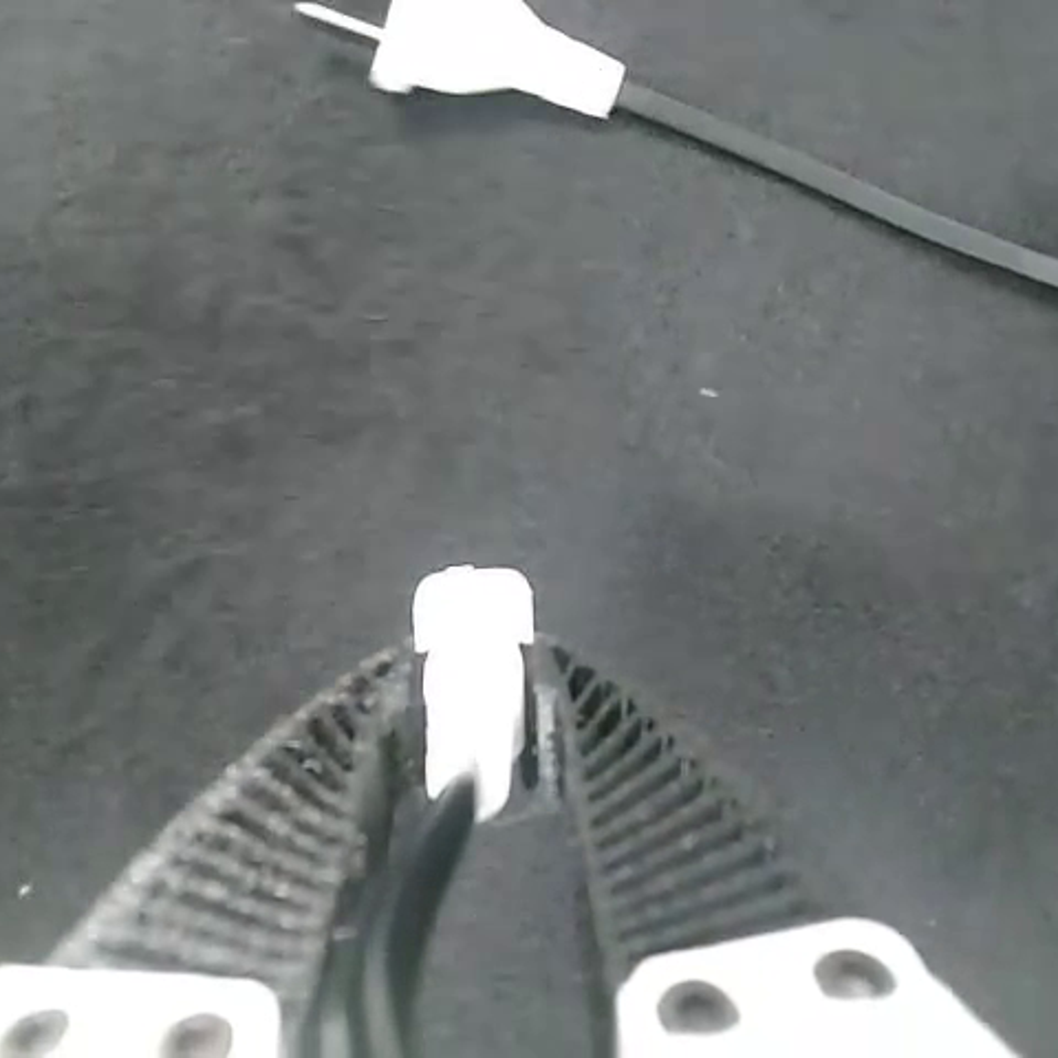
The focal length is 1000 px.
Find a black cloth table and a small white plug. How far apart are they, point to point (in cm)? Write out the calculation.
Black cloth table: pixel (106, 400), depth: about 17.3 cm
Small white plug: pixel (474, 640), depth: about 12.0 cm
Gap across the image: about 7.5 cm
Depth gap = 17.3 - 12.0 = 5.3 cm
Straight-line distance = sqrt(gap across the image^2 + depth gap^2) = sqrt(7.5^2 + 5.3^2) = 9.2 cm
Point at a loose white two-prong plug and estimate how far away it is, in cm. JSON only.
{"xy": [494, 47], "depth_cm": 17.1}
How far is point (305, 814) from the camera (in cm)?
9.2
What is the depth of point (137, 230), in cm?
17.2
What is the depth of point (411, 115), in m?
0.174
